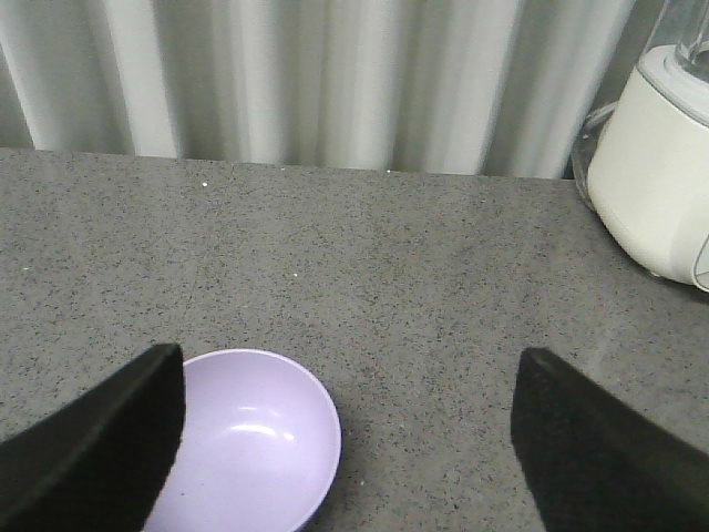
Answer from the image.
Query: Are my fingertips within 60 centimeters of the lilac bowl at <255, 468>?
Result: Yes
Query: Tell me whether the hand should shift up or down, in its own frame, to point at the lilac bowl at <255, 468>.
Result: Down
